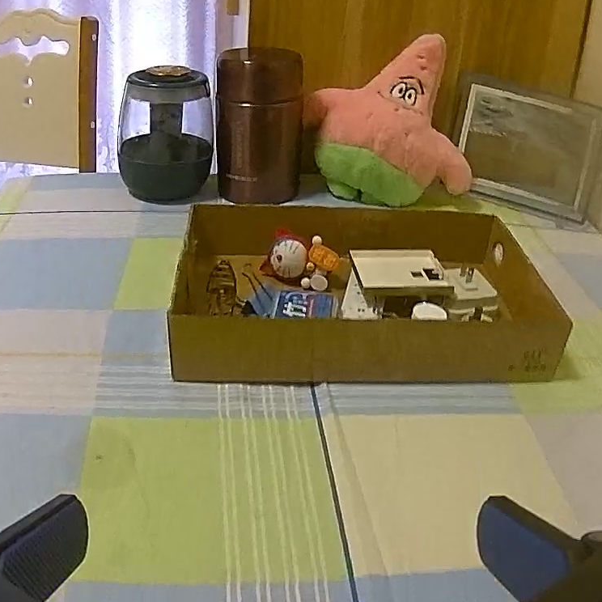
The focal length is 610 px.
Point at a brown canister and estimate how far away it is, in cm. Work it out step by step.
Location: (260, 123)
Edge pixels: (216, 125), (302, 125)
Span in the image = 302 - 216 = 86 px
True span ≈ 10.7 cm
Distance = focal length * true span / span in the image = 610 * 10.7 / 86 = 75.9 cm
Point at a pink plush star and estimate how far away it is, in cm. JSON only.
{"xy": [394, 123], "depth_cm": 70.1}
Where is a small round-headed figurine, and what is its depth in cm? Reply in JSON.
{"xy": [289, 255], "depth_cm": 58.8}
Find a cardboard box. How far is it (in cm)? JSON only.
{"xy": [370, 345], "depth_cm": 47.0}
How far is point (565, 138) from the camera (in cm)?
74.3
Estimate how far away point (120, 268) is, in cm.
62.1
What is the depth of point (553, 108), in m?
0.74
